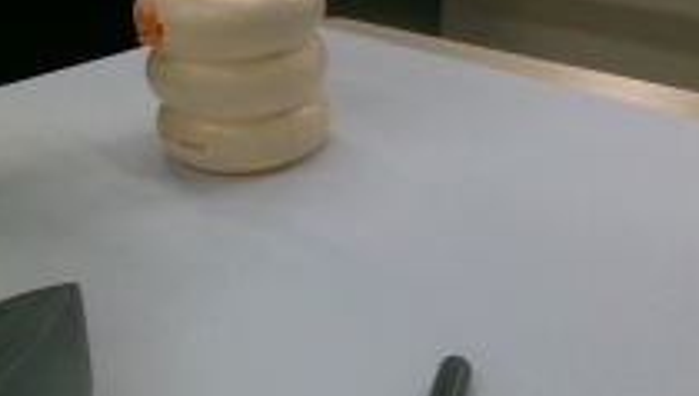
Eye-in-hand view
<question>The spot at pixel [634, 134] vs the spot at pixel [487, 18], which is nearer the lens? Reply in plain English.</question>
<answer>The spot at pixel [634, 134].</answer>
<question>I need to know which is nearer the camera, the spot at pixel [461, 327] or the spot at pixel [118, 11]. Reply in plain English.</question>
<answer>The closer one is the spot at pixel [461, 327].</answer>
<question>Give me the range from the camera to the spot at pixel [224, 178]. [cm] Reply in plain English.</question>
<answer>Its depth is about 40.9 centimeters.</answer>
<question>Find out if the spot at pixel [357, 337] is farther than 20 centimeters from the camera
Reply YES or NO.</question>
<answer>YES</answer>
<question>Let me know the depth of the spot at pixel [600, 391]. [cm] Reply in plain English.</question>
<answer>Depth: 24.1 centimeters.</answer>
